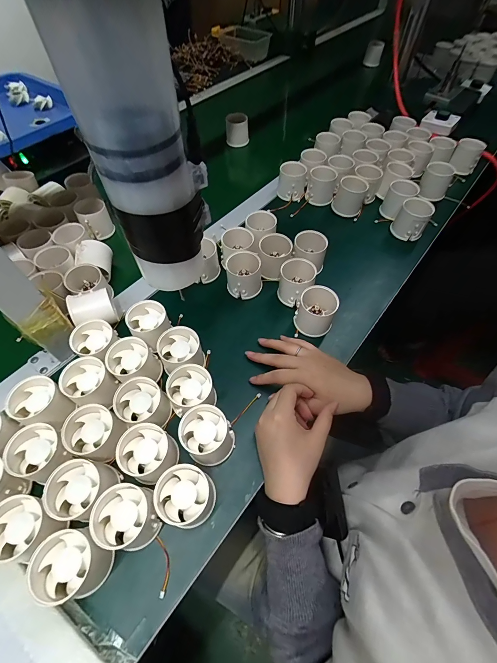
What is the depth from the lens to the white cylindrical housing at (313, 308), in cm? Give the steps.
Edge pixels: (325, 286), (305, 337)
Actual size parallel to the image plane ≈ 7.8 cm
Size in pixels = √((325 − 305)² + (337 − 286)²) = 55 px
Focal length ≈ 300 px
Distance from the camera = focal length × actual size / size in pixels = 300 × 7.8 / 55 = 42.5 cm
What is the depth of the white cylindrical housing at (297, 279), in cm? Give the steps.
Edge pixels: (292, 257), (292, 308)
Actual size parallel to the image plane ≈ 7.7 cm
Size in pixels = 308 − 257 = 51 px
Distance from the camera = focal length × actual size / size in pixels = 300 × 7.7 / 51 = 45.3 cm
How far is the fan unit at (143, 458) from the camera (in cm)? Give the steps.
Edge pixels: (123, 473), (165, 431)
Actual size parallel to the image plane ≈ 6.3 cm
Size in pixels = √((165 − 123)² + (473 − 431)²) = 59 px
Distance from the camera = focal length × actual size / size in pixels = 300 × 6.3 / 59 = 32.0 cm
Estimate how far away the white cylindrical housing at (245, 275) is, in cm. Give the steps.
Edge pixels: (243, 250), (243, 300)
Actual size parallel to the image plane ≈ 7.8 cm
Size in pixels = 300 − 250 = 50 px
Distance from the camera = focal length × actual size / size in pixels = 300 × 7.8 / 50 = 46.8 cm
